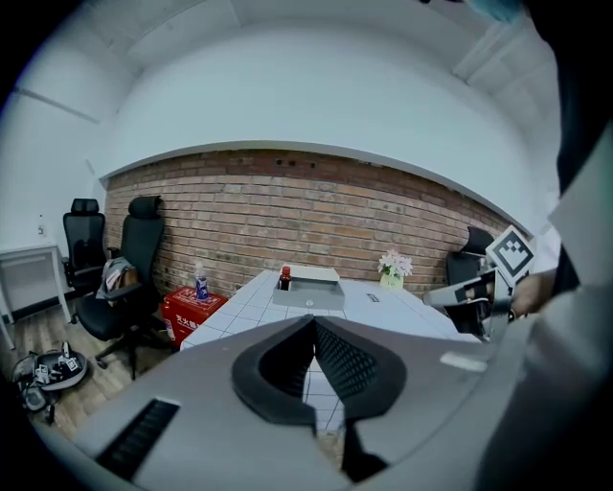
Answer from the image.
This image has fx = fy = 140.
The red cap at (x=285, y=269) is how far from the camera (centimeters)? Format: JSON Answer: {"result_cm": 51.4}
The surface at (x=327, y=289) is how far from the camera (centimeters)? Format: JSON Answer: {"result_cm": 59.3}
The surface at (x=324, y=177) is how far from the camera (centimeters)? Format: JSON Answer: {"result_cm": 76.7}
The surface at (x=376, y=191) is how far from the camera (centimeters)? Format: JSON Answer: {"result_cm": 76.7}
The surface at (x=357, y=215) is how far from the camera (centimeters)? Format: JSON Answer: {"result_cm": 78.2}
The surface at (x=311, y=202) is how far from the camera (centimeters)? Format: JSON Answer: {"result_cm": 78.0}
